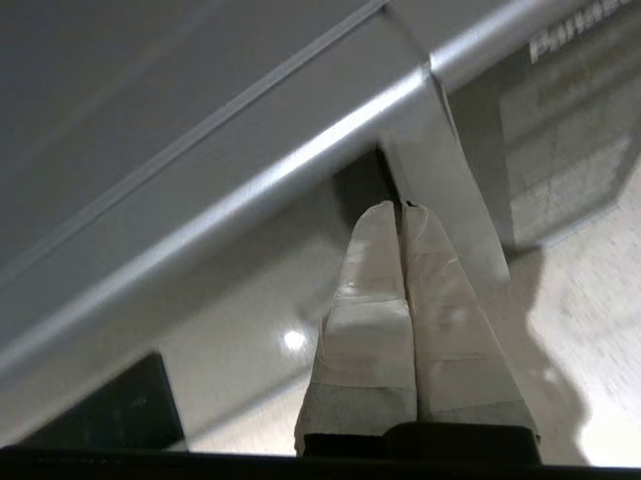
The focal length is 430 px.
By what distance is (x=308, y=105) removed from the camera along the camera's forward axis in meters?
0.108

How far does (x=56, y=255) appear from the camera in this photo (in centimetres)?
14.1

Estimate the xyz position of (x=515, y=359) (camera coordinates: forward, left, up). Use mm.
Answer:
(318, -151, -92)

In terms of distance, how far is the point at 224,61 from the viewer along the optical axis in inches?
4.91

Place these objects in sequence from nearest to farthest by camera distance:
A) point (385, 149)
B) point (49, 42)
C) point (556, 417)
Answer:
1. point (385, 149)
2. point (49, 42)
3. point (556, 417)

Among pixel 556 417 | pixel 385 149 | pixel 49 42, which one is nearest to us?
pixel 385 149

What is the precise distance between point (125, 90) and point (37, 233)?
0.055 metres

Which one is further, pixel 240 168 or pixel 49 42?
pixel 49 42

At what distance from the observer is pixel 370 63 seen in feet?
0.334

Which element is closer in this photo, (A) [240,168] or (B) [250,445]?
(A) [240,168]

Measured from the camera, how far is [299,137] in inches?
4.25

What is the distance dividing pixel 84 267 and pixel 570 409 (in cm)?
31.9

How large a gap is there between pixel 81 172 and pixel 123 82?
33 mm

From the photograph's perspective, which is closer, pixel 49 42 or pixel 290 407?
pixel 49 42

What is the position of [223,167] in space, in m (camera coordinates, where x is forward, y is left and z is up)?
(0.117, 0.026, 0.020)

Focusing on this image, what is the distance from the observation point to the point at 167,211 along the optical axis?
123 mm

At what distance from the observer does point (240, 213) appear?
117 mm

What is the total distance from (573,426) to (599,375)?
41mm

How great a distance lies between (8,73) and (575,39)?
21.0cm

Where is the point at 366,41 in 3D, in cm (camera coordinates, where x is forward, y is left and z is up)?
(10.3, -1.1, 4.8)

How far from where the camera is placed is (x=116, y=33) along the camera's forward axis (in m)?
0.155

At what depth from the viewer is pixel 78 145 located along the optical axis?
0.487ft

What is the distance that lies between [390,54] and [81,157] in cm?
10.7
